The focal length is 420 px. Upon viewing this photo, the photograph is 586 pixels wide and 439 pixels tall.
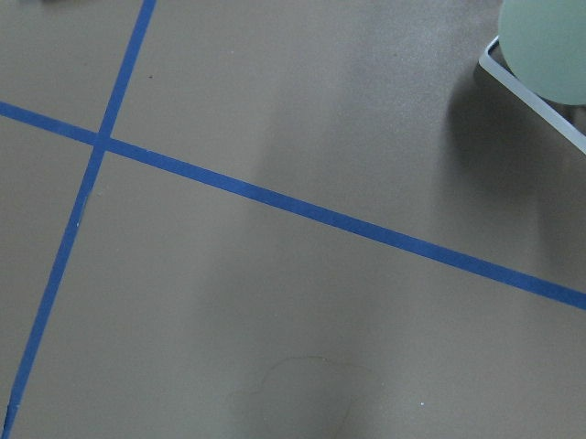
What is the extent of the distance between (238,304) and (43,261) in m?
0.153

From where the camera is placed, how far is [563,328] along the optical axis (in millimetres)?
268

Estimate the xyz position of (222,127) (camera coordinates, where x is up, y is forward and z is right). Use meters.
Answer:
(0.065, 0.302, -0.050)

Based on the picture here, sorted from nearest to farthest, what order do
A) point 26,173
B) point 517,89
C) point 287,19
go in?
point 517,89, point 287,19, point 26,173

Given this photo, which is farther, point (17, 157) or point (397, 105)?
point (17, 157)

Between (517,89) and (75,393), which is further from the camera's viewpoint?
(75,393)

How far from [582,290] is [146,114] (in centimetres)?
31.9

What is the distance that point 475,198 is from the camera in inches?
10.93

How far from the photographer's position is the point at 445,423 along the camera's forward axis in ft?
0.903

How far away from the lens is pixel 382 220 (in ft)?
0.936

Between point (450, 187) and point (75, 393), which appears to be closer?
point (450, 187)

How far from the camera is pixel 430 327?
27.9 cm

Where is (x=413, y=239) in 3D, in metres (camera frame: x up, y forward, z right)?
(-0.014, 0.282, 0.080)

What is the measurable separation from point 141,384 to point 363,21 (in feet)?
0.986

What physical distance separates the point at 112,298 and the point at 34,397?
3.80 inches

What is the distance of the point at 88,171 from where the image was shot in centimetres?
31.4

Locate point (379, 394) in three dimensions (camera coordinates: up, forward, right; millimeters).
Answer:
(-118, 281, 58)

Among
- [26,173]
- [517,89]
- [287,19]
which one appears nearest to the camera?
[517,89]

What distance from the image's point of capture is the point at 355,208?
0.944 ft

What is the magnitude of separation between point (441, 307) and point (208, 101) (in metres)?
0.216

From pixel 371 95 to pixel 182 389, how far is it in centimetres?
24.4

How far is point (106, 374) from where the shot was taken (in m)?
0.307

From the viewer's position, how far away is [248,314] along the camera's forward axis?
295 millimetres
